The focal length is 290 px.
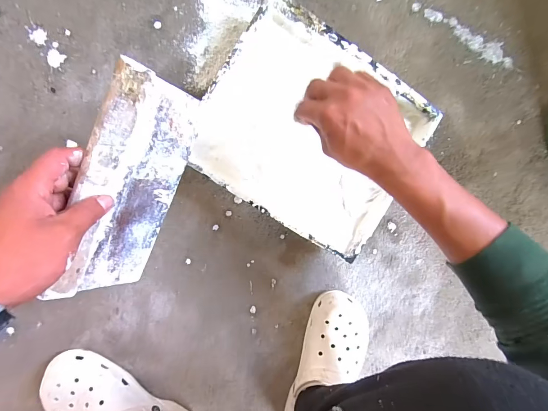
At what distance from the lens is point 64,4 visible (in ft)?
1.517

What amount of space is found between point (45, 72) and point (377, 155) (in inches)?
20.12

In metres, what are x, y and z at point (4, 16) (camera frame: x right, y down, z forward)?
(-0.399, -0.280, 0.453)

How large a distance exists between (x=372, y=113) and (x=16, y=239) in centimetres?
31.6

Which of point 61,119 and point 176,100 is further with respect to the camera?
point 61,119

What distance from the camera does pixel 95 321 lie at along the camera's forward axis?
0.497 m

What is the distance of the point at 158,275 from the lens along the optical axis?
0.501 metres

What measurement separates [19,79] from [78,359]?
1.450 feet

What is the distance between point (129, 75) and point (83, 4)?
1.049 ft

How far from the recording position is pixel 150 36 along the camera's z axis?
48.1 cm

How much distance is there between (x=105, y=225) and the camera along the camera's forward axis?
321 mm

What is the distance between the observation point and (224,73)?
42.6 cm

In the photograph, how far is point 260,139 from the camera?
0.463m

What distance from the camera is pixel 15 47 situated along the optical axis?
45.8 cm

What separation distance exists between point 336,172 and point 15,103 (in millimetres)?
511

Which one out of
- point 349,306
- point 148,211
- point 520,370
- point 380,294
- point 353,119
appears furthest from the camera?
point 380,294

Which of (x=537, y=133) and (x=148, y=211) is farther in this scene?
(x=537, y=133)

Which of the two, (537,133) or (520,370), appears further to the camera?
(537,133)

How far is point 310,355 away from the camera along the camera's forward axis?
1.578 ft

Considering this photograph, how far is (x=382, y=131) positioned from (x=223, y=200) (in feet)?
0.993

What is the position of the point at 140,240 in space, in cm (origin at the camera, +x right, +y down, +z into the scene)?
(-16.5, 4.4, 36.8)

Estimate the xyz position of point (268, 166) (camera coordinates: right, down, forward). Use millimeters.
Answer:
(-7, -62, 465)

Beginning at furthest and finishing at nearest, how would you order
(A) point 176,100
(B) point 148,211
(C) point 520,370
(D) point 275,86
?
(D) point 275,86 > (B) point 148,211 > (A) point 176,100 > (C) point 520,370
